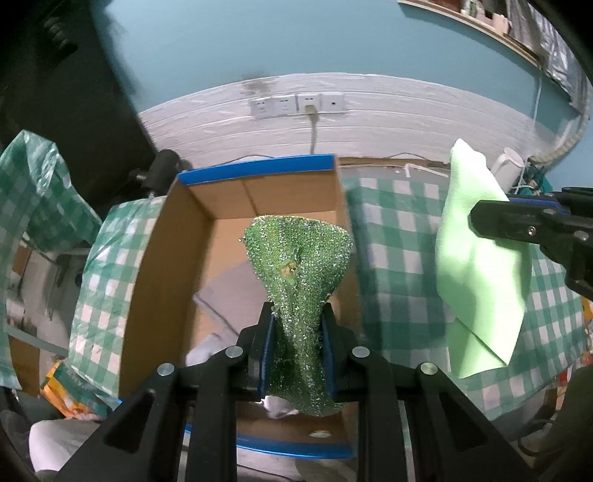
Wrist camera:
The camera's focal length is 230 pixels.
sensor-to-point at 448,134 distance: 70.9 centimetres
farther object (the point at 230,211 | the point at 480,195): The point at 230,211
which farther the point at 298,389 vs the point at 151,172: The point at 151,172
camera depth of the point at 304,241: 12.5 centimetres
depth reading for the point at 375,89: 61.3 centimetres
Euclidean distance the point at 298,389 to the point at 375,89: 85.9 centimetres
